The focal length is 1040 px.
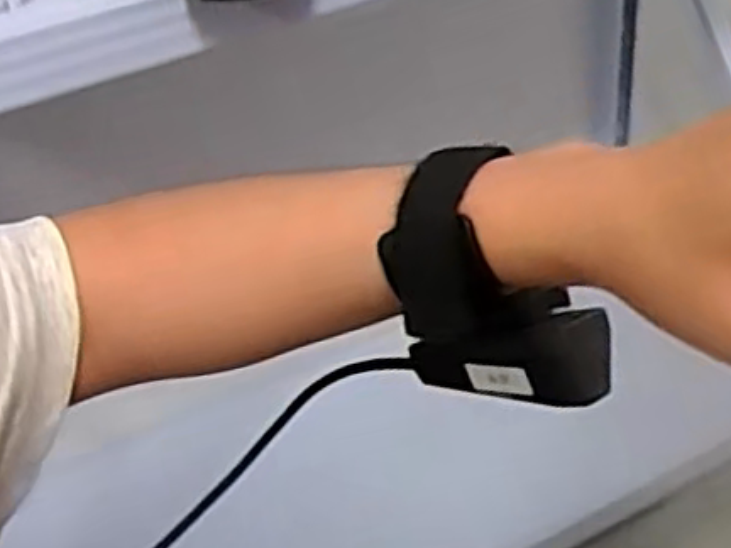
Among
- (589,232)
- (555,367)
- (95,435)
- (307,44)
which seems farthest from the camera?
(95,435)

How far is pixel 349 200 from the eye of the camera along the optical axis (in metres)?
0.364

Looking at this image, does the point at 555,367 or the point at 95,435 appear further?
the point at 95,435

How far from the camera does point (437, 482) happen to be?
134.4 cm

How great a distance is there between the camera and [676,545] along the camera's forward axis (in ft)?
4.530

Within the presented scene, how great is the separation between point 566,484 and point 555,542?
0.235 ft

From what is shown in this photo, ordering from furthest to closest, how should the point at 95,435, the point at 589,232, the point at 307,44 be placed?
the point at 95,435, the point at 307,44, the point at 589,232

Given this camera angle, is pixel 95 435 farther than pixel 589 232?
Yes

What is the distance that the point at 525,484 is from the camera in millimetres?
1317

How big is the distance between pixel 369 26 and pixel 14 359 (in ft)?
1.505

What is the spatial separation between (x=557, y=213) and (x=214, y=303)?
0.139 m

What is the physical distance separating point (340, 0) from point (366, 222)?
16.36 inches

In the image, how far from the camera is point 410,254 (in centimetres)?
34.6

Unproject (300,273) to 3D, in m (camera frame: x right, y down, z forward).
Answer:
(-0.024, -0.001, 0.379)

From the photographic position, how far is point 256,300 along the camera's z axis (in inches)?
15.29

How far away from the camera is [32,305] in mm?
376

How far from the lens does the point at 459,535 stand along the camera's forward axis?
4.215ft

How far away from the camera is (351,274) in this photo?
37.6 cm

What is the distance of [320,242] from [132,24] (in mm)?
359

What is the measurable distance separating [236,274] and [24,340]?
0.259ft

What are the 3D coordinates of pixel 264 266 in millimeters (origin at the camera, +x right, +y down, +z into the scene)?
(-37, -3, 380)

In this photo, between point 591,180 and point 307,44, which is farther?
point 307,44

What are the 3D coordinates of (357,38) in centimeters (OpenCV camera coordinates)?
(-0.6, -17.6, 76.2)
